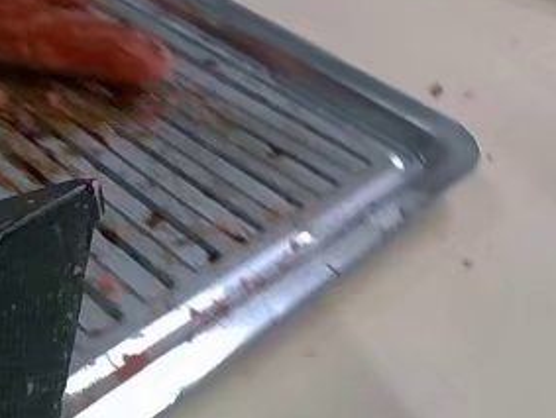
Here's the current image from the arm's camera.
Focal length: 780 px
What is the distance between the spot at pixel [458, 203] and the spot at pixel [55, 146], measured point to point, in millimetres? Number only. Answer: 105
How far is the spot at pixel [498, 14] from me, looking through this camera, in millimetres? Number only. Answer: 309
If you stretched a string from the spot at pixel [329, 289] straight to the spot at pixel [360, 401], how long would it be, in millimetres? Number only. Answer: 28
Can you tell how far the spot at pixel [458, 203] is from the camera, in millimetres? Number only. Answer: 197
